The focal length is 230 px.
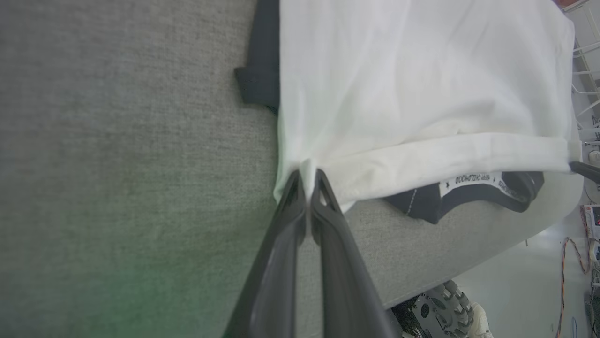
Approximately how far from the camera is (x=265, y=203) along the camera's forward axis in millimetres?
117

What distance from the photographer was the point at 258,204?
0.12 metres

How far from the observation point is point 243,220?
11.2cm
